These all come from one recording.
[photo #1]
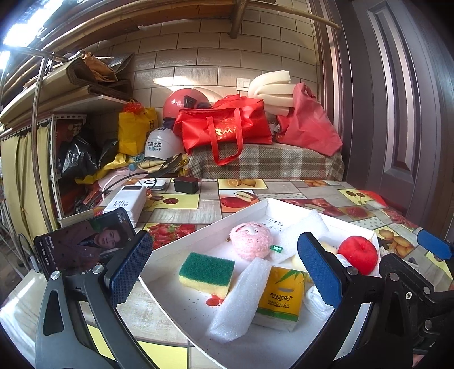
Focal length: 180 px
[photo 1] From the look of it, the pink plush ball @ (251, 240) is 8.7 in from the camera.
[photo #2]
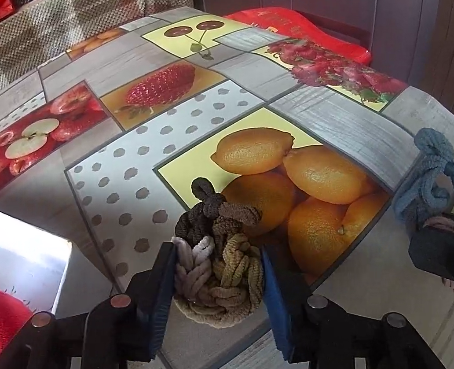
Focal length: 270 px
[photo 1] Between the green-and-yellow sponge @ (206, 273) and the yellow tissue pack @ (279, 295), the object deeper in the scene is the green-and-yellow sponge.
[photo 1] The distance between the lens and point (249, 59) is 34.8 in.
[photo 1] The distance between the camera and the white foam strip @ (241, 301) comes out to 4.8 in.
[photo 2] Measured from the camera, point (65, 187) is 6.7 in away.
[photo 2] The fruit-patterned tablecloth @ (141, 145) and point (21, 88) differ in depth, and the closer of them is the fruit-patterned tablecloth @ (141, 145).
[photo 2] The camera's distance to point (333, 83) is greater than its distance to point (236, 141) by 1.3 in.
